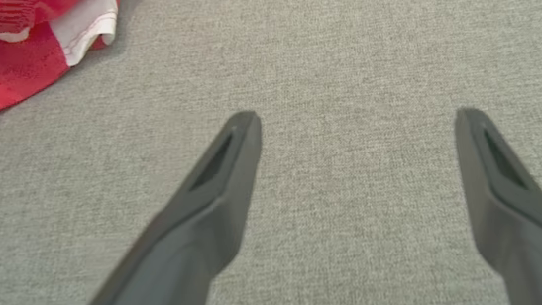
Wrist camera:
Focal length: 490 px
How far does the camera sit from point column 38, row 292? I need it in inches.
approx. 8.0 inches

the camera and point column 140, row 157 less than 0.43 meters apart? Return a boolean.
true

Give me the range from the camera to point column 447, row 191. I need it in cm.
approx. 18.3 centimeters

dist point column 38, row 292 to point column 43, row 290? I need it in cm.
approx. 0.2 centimeters

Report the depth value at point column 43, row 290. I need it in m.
approx. 0.204 meters

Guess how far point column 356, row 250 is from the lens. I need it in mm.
approx. 181 millimeters

